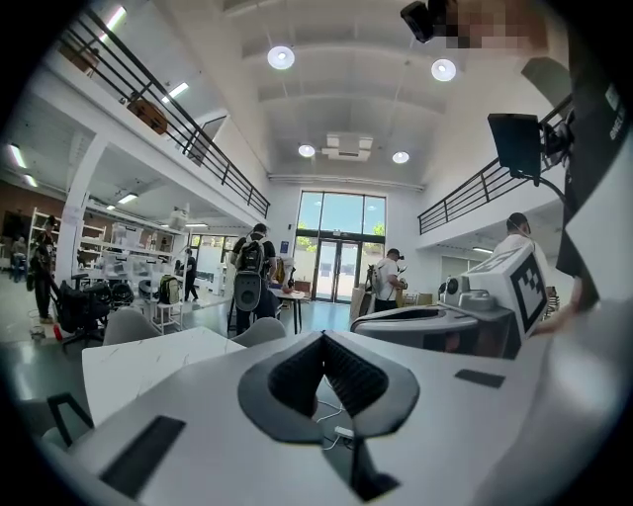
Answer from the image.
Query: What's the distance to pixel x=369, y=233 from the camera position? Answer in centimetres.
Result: 556.1 centimetres.
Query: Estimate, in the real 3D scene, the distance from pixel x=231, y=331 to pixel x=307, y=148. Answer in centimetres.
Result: 518.9 centimetres.
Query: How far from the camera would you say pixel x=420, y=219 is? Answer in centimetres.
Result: 503.8 centimetres.
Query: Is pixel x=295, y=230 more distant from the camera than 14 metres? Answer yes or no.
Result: No.
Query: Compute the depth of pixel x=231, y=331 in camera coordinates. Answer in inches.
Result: 83.0 inches.
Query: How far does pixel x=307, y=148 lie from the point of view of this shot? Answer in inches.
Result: 162.9 inches.
